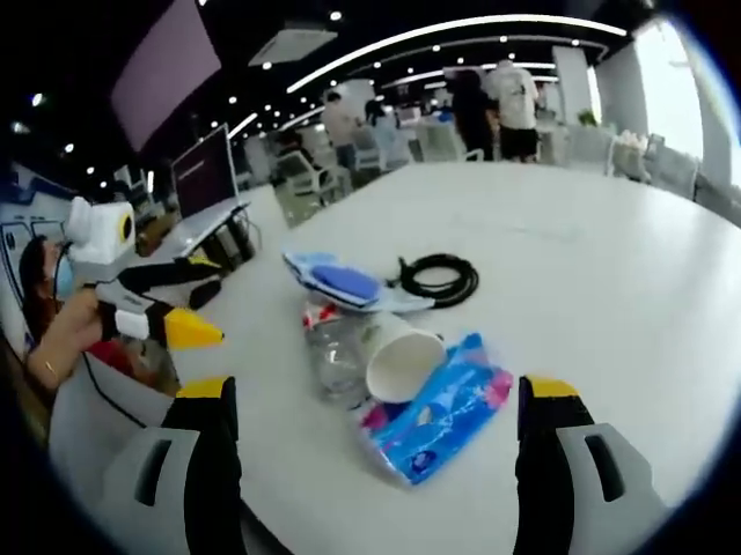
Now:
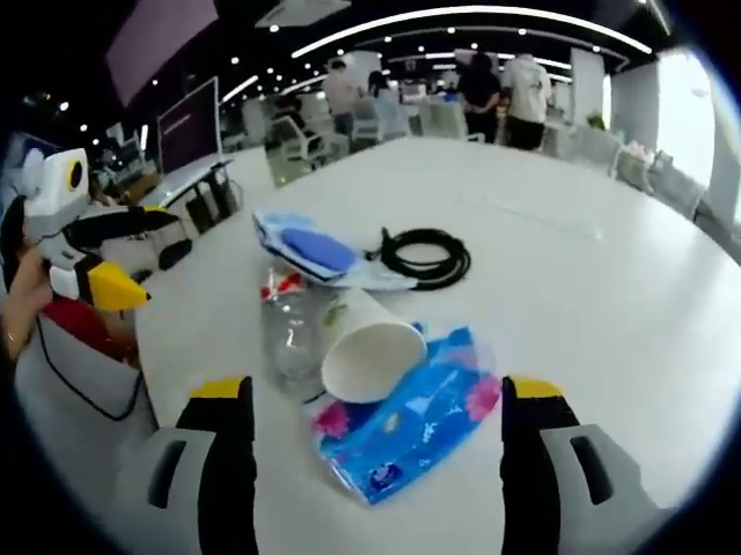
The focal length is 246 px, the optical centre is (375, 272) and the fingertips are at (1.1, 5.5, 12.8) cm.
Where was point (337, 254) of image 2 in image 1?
[364, 285]
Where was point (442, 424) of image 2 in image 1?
[466, 415]
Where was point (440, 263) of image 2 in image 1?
[453, 283]
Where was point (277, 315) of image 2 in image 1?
[319, 339]
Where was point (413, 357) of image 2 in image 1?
[436, 361]
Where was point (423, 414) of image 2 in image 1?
[449, 407]
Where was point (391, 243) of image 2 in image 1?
[409, 270]
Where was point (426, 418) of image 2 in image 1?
[452, 410]
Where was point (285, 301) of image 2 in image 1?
[326, 327]
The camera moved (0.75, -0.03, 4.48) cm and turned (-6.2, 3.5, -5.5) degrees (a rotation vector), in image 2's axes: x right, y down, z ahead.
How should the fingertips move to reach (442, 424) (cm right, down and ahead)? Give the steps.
In image 1: (466, 415)
Lens distortion: too large to triangulate
Depth ≈ 13.9 cm
Right of the camera ≈ 4.6 cm
Down from the camera ≈ 10.3 cm
From the fingertips = (right, down, depth) - fingertips = (4.6, 10.3, 13.9) - (1.1, 5.5, 12.8) = (3.5, 4.8, 1.1) cm
Between the fingers? no
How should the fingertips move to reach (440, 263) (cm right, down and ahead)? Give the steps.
In image 1: (453, 283)
Lens distortion: small
Corrected for the turn = (453, 283) rotated by (6.2, -3.5, 5.5) degrees = (437, 263)
Parallax in x = 437 - 440 = -3 px, too small to triangulate
Depth ≈ 28.0 cm
Right of the camera ≈ 7.6 cm
Down from the camera ≈ -1.2 cm
From the fingertips = (right, down, depth) - fingertips = (7.6, -1.2, 28.0) - (1.1, 5.5, 12.8) = (6.5, -6.7, 15.2) cm
Between the fingers? no
